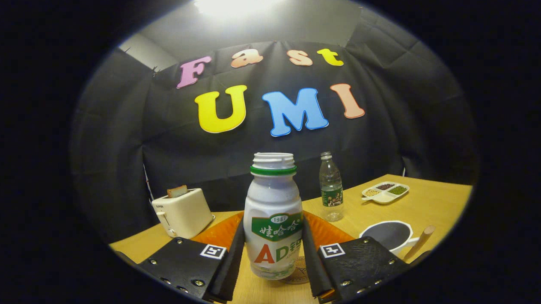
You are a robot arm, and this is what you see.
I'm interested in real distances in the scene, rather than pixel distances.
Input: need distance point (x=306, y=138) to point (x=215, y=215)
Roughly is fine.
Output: 603 mm.
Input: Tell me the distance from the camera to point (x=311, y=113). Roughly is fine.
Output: 733 mm.
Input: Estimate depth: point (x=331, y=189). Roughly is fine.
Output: 280 mm.
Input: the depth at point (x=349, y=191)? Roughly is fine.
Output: 485 mm.
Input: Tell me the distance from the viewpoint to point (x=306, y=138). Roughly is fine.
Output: 716 mm.
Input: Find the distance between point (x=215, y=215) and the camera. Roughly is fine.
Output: 481 mm.
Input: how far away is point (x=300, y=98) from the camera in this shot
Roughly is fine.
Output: 741 mm.
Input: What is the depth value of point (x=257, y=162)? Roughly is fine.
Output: 104 mm.
